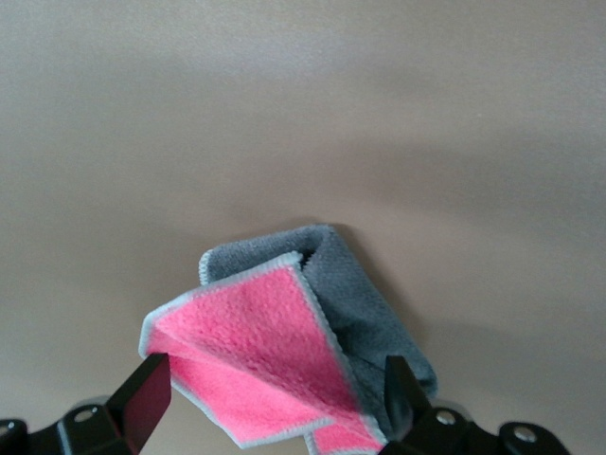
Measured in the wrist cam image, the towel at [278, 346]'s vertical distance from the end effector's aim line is 0.9 centimeters up.
